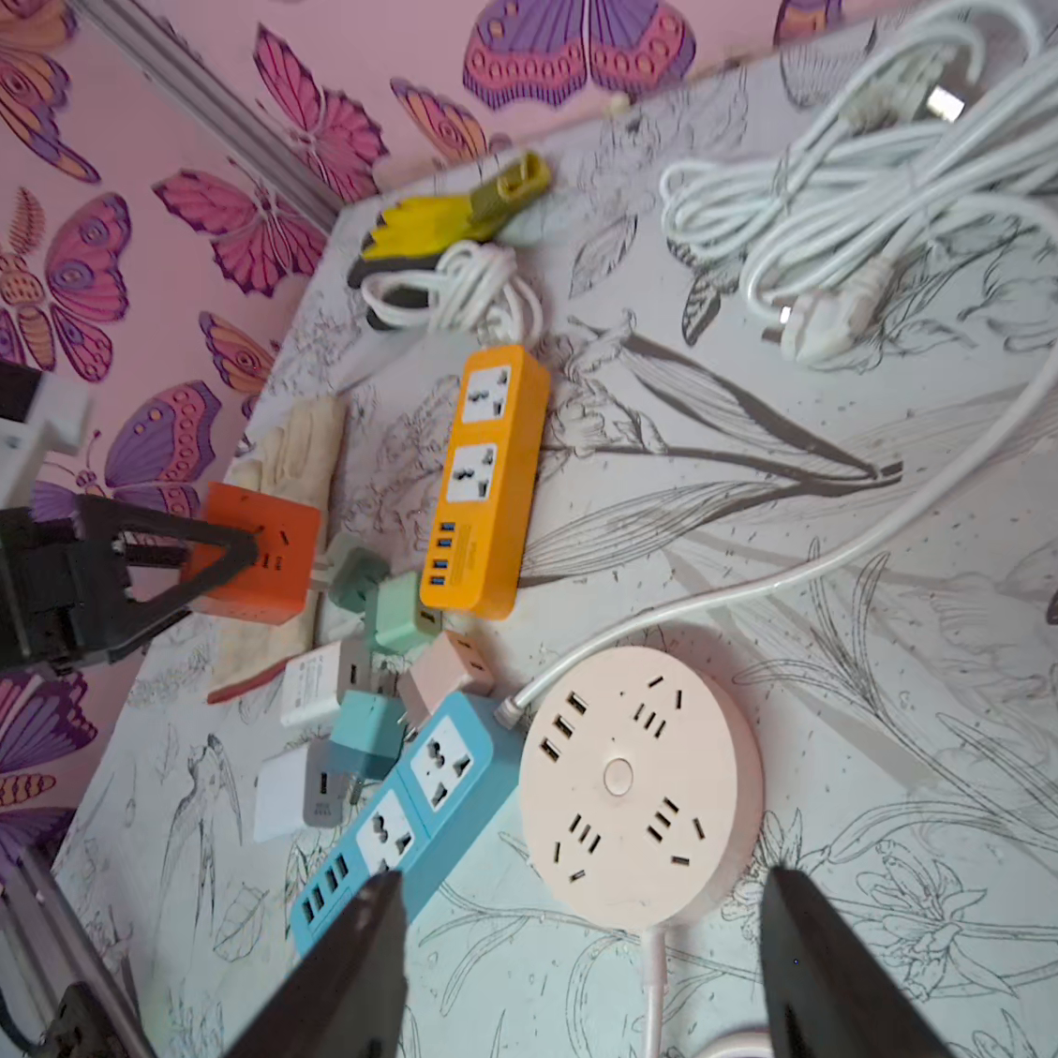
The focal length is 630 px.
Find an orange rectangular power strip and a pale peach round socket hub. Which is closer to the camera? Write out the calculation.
Orange rectangular power strip: pixel (487, 475), depth ~ 37.8 cm
Pale peach round socket hub: pixel (637, 789), depth ~ 26.7 cm
Compare the depths: 26.7 < 37.8
Closer to the camera: pale peach round socket hub
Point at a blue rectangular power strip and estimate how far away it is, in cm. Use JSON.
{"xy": [408, 808], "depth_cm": 33.3}
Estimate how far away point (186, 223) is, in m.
0.684
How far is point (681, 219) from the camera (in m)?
0.369
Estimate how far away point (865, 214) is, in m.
0.299
